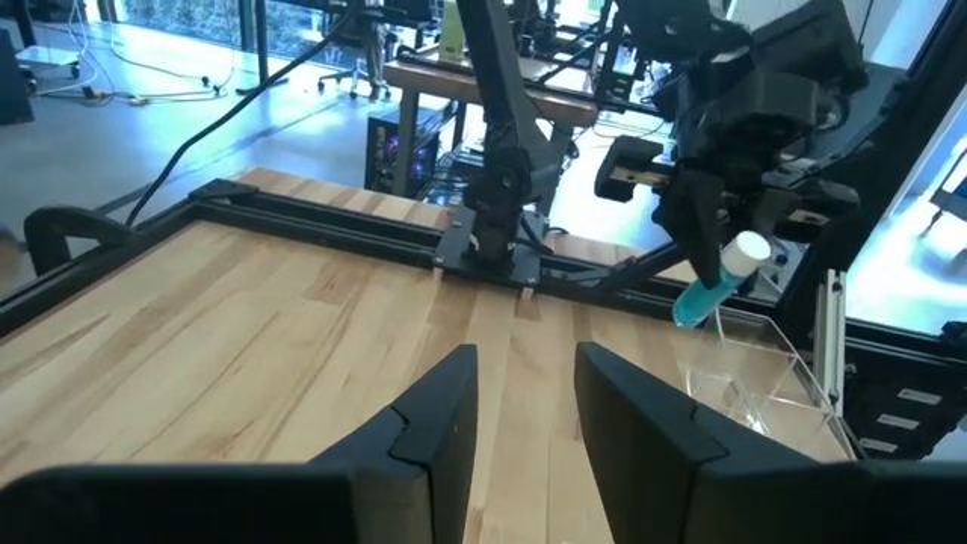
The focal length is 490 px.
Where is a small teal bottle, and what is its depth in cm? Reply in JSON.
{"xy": [747, 251], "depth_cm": 31.6}
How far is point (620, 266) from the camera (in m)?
0.568
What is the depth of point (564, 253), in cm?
69.4
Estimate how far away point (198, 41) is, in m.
4.455
